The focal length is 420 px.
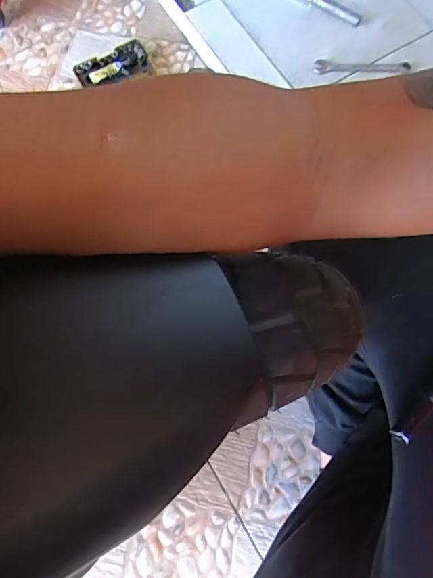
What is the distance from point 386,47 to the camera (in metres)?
0.78

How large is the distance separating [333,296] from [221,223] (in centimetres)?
12.2

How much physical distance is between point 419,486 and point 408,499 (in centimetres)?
1.7

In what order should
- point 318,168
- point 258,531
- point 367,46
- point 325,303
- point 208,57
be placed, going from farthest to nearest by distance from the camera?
point 208,57, point 367,46, point 258,531, point 325,303, point 318,168

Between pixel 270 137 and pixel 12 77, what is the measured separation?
0.94 m

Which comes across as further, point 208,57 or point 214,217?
point 208,57

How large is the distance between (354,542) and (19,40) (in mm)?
1144

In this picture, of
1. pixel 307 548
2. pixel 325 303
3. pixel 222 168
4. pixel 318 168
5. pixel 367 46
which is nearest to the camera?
pixel 222 168

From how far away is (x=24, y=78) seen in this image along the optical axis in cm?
92.6

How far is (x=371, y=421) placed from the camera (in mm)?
565

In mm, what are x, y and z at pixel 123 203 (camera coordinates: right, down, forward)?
(-37, -34, 168)

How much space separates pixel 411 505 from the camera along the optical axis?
42.3 cm

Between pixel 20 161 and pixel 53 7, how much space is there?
110.0 centimetres

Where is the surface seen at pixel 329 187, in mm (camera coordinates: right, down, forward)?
(59, -53, 220)

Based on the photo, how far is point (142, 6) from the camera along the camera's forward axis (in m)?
0.98

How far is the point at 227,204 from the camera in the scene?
0.19 m

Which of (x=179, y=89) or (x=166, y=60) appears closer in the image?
(x=179, y=89)

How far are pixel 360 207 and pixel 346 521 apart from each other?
0.39 meters

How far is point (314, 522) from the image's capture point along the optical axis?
477 millimetres

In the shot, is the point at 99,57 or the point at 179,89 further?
the point at 99,57

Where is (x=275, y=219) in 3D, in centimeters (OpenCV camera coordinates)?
(3.1, -3.7, 22.3)

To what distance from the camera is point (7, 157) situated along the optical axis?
147mm

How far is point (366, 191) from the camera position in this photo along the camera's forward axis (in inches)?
8.61
